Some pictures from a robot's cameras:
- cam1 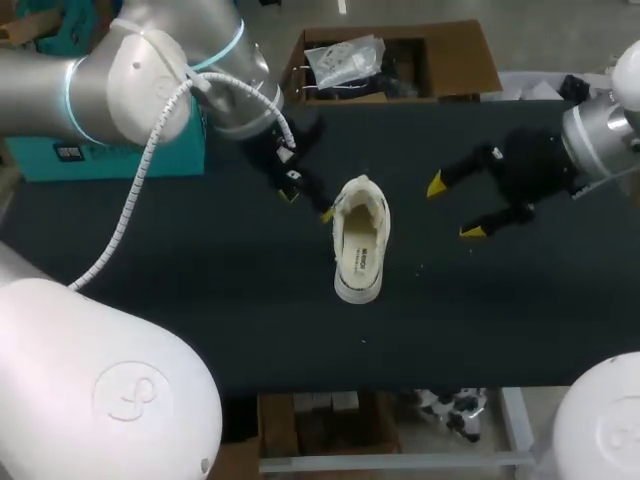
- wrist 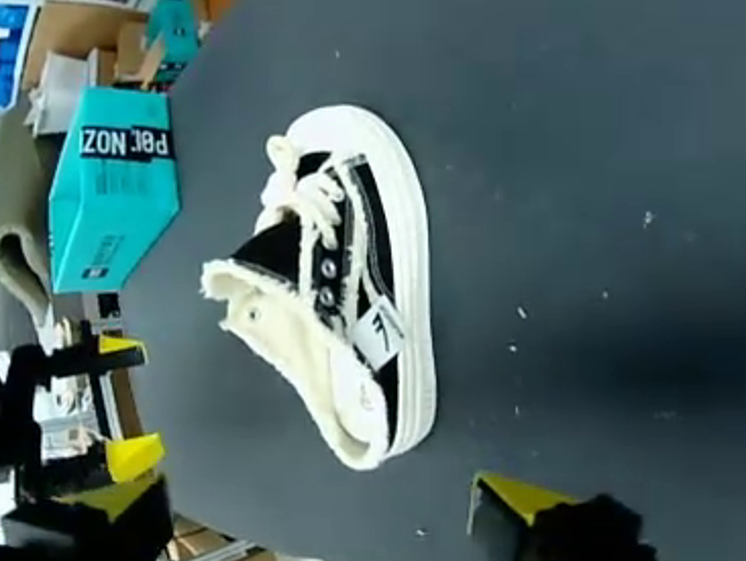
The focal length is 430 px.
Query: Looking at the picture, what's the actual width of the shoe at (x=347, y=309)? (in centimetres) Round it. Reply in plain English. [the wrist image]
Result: That'd be about 14 centimetres.
